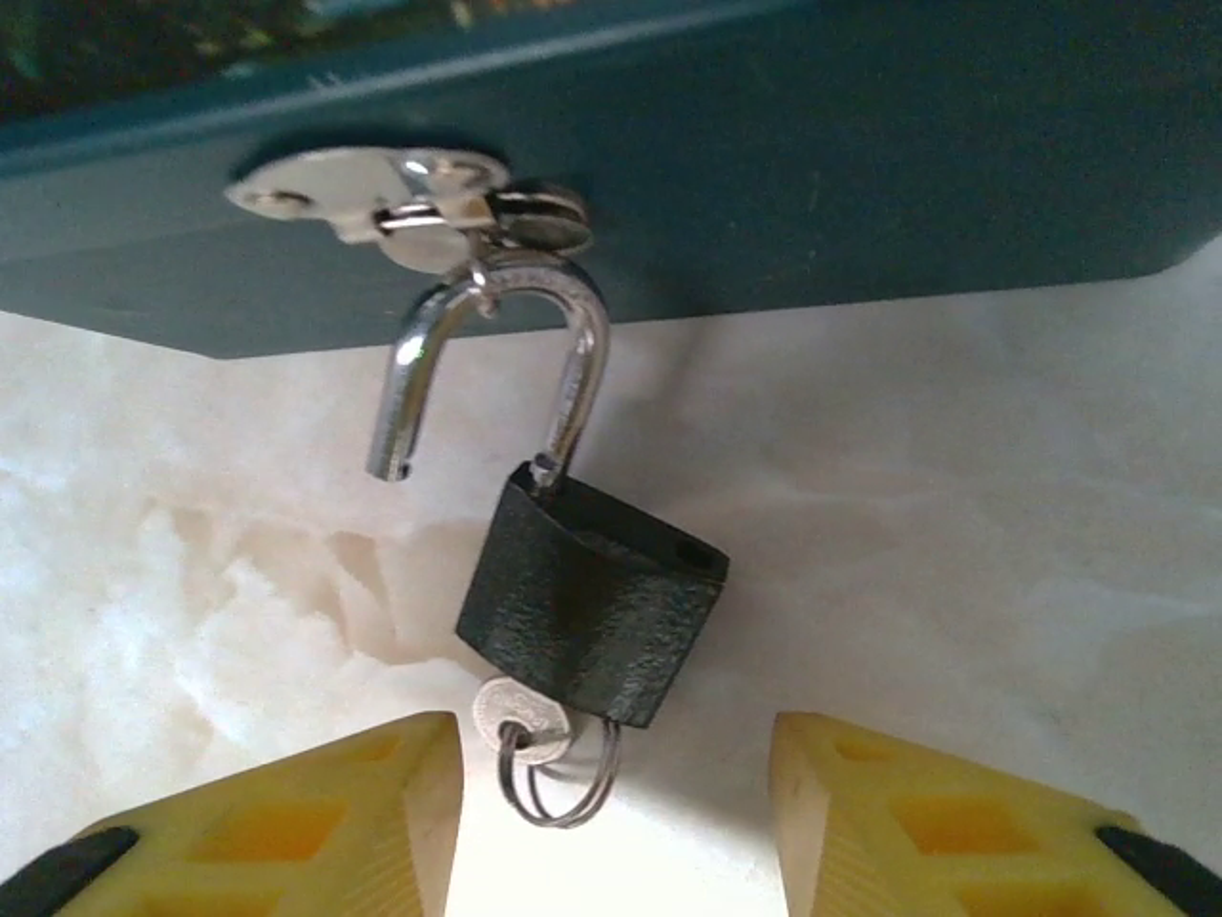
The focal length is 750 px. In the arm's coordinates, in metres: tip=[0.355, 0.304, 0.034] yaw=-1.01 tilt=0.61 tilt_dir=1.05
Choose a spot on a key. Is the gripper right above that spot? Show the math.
Key: at (516, 715)
Going straight down, the gripper lands at: (638, 730)
Gap right in the picture ≈ -0.023 m
Gap up in the picture ≈ -0.002 m
Picture right, in the arm's axes = (cos(yaw), sin(yaw)) = (cos(-1.01), sin(-1.01)) = (0.532, -0.847)
Picture up, in the arm's axes = (-sin(yaw), cos(yaw)) = (0.847, 0.532)
Move = gap right × picture right + gap up × picture up = -0.023 × (0.532, -0.847) + (-0.002) × (0.847, 0.532) = (-0.014, 0.018) m
Goal = tip + move = (0.355, 0.304) + (-0.014, 0.018) = (0.341, 0.322) m
Distance to move = √((-0.014)² + 0.018²) = 0.023 m
Lined up (within 0.02 m)? 0.023 ≥ 0.02, so no
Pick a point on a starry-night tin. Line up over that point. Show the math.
Starry-night tin: at (802, 153)
Going straight down, the gripper lands at: (638, 730)
Gap right in the picture ≈ 0.026 m
Gap up in the picture ≈ 0.058 m
Picture right, in the arm's axes = (cos(yaw), sin(yaw)) = (cos(-1.01), sin(-1.01)) = (0.532, -0.847)
Picture up, in the arm's axes = (-sin(yaw), cos(yaw)) = (0.847, 0.532)
Move = gap right × picture right + gap up × picture up = 0.026 × (0.532, -0.847) + 0.058 × (0.847, 0.532) = (0.063, 0.009) m
Goal = tip + move = (0.355, 0.304) + (0.063, 0.009) = (0.418, 0.313) m
Distance to move = √(0.063² + 0.009²) = 0.064 m
Lined up to begin with (within 0.02 m)? 0.064 ≥ 0.02, so no
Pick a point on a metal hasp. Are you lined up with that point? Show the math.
Metal hasp: at (411, 197)
Going straight down, the gripper lands at: (638, 730)
Gap right in the picture ≈ -0.005 m
Gap up in the picture ≈ 0.055 m
Picture right, in the arm's axes = (cos(yaw), sin(yaw)) = (cos(-1.01), sin(-1.01)) = (0.532, -0.847)
Picture up, in the arm's axes = (-sin(yaw), cos(yaw)) = (0.847, 0.532)
Move = gap right × picture right + gap up × picture up = -0.005 × (0.532, -0.847) + 0.055 × (0.847, 0.532) = (0.044, 0.033) m
Goal = tip + move = (0.355, 0.304) + (0.044, 0.033) = (0.399, 0.337) m
Distance to move = √(0.044² + 0.033²) = 0.055 m
Lined up (within 0.02 m)? 0.055 ≥ 0.02, so no
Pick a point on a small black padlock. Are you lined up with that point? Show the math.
Small black padlock: at (590, 597)
Going straight down, the gripper lands at: (638, 730)
Gap right in the picture ≈ -0.003 m
Gap up in the picture ≈ 0.018 m
Picture right, in the arm's axes = (cos(yaw), sin(yaw)) = (cos(-1.01), sin(-1.01)) = (0.532, -0.847)
Picture up, in the arm's axes = (-sin(yaw), cos(yaw)) = (0.847, 0.532)
Move = gap right × picture right + gap up × picture up = -0.003 × (0.532, -0.847) + 0.018 × (0.847, 0.532) = (0.014, 0.012) m
Goal = tip + move = (0.355, 0.304) + (0.014, 0.012) = (0.369, 0.316) m
Distance to move = √(0.014² + 0.012²) = 0.018 m
Lined up (within 0.02 m)? 0.018 < 0.02, so yes
